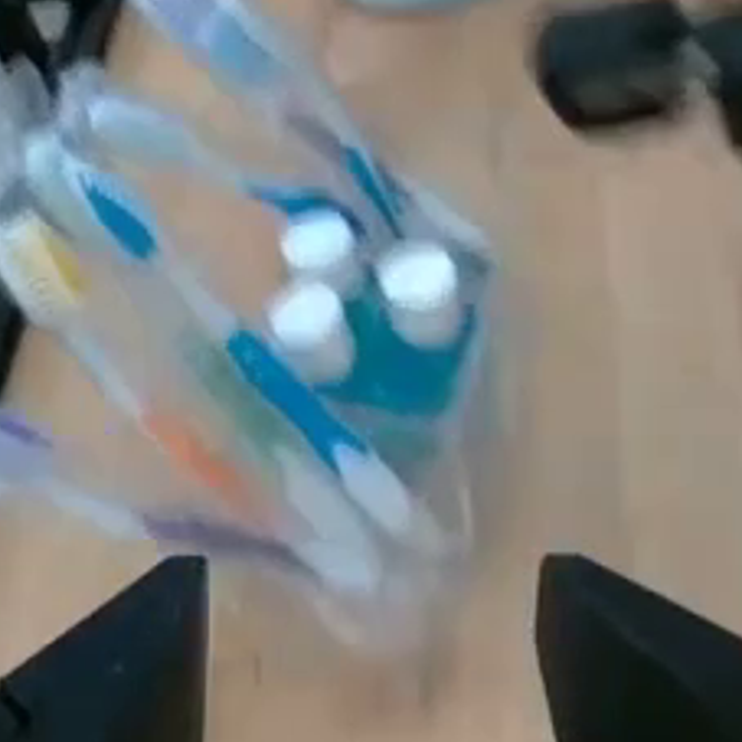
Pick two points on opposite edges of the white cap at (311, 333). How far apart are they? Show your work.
Physical size ≈ 2.9 cm
Opposite edges: (296, 287), (327, 380)
Apparent size = √((327 - 296)² + (380 - 287)²) = 98 px
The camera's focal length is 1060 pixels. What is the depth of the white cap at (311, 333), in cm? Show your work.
Depth = focal length · physical size / apparent size = 1060 · 2.9 / 98 = 31.4 cm
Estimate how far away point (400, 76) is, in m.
0.507
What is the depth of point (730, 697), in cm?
7.2
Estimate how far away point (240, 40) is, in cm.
27.5
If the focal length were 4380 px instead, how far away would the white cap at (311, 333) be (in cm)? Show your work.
Depth = focal length · physical size / apparent size = 4380 · 2.9 / 98 = 129.6 cm
